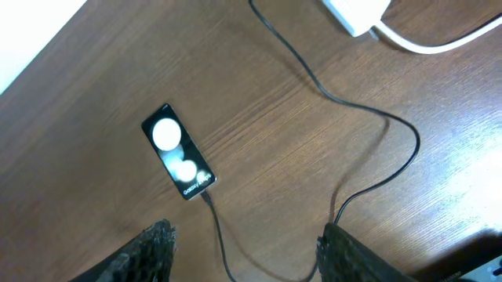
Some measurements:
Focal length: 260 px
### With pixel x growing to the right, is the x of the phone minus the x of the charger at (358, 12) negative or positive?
Negative.

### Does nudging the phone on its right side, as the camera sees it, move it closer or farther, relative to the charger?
Farther.

